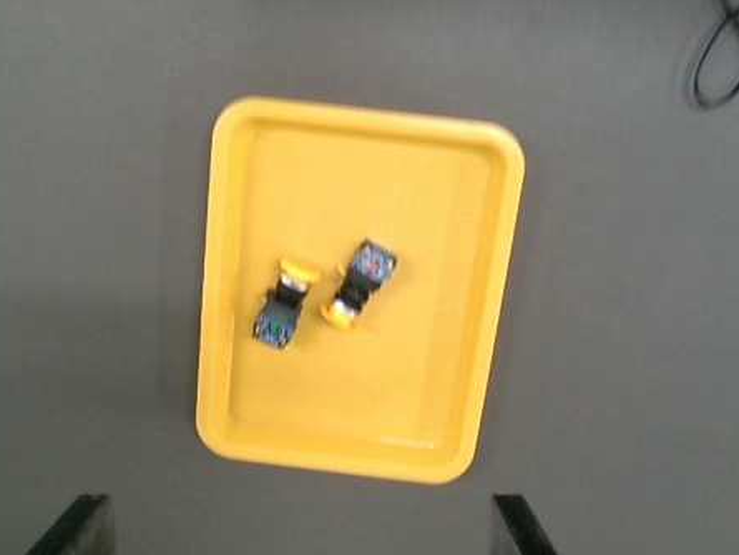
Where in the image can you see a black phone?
not found
Give a pixel on the yellow tray, and its distance along the optical axis in cm.
(434, 223), 58.7 cm
Tell me how far into the scene point (281, 496) sits, measured from the camera. Measure in cm. Just the number.
64.8
